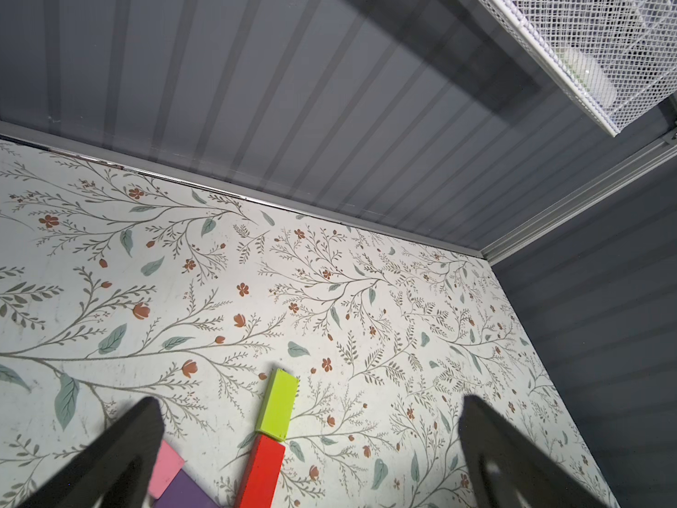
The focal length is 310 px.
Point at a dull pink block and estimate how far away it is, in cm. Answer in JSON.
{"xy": [169, 462], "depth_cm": 25.2}
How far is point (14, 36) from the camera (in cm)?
30.6
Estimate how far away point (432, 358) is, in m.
0.512
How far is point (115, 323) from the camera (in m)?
0.297
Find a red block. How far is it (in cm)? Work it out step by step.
Location: (267, 452)
Opposite edges: (244, 471), (277, 481)
Size in the image = √((277 - 244)² + (481 - 471)²) = 34 px
Real size ≈ 3.2 cm
Depth = focal length × real size / size in the image = 310 × 3.2 / 34 = 29.2 cm
